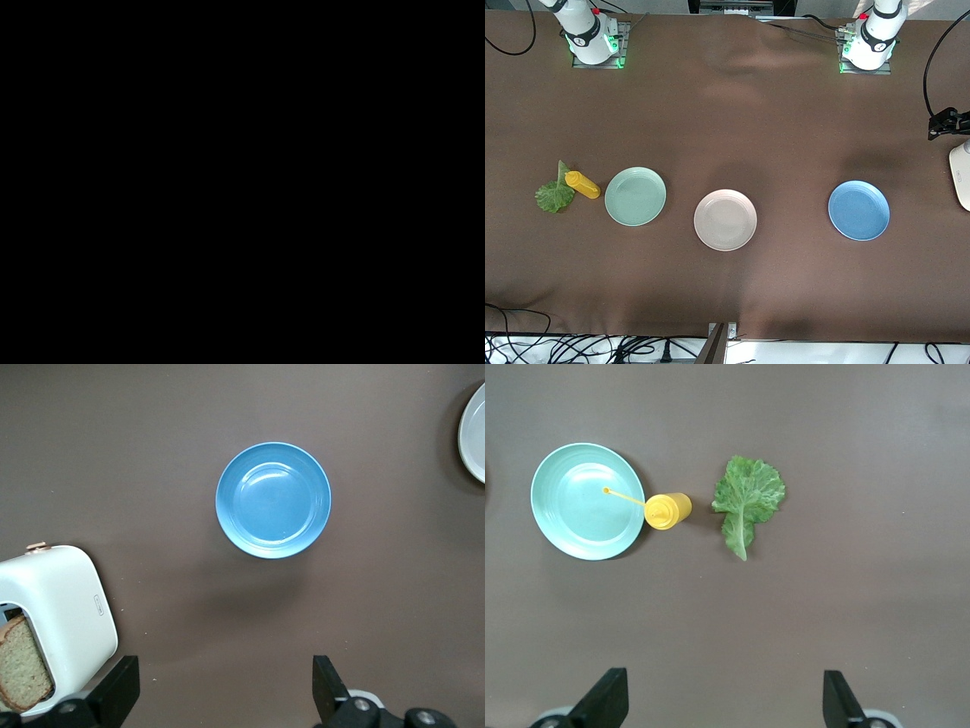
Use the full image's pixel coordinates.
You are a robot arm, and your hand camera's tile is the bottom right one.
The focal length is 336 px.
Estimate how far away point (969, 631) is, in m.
0.635
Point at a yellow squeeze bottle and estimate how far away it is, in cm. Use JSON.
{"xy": [667, 510], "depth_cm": 44.8}
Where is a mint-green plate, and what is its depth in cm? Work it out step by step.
Pixel: (581, 510)
Edge pixels: (587, 443), (587, 559)
Size in the image = 559 - 443 = 116 px
Real size ~ 19.9 cm
Distance from the camera = focal length * real size / size in the image = 336 * 19.9 / 116 = 57.6 cm
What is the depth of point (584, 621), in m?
0.643
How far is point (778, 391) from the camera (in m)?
0.554
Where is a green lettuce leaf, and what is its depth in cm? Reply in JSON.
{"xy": [749, 502], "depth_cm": 57.0}
